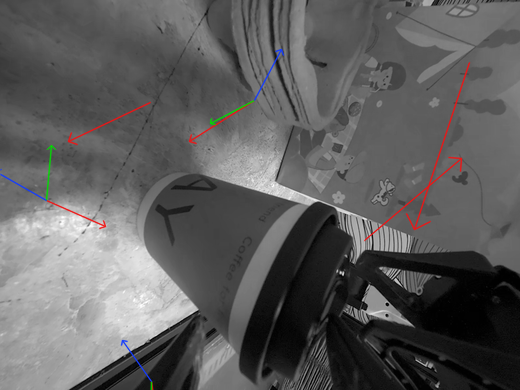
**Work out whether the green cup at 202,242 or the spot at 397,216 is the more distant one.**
I'd go with the spot at 397,216.

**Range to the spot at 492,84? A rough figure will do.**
About 19 cm from the camera.

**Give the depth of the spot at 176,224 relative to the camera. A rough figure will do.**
12 cm or so.

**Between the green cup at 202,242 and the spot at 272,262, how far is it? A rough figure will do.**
My estimate is 4 cm.

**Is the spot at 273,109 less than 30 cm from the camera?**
yes

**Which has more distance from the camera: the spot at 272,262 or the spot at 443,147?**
the spot at 443,147

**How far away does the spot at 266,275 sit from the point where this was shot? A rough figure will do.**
Somewhere near 8 cm.

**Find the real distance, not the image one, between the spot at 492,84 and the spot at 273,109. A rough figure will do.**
About 20 cm apart.

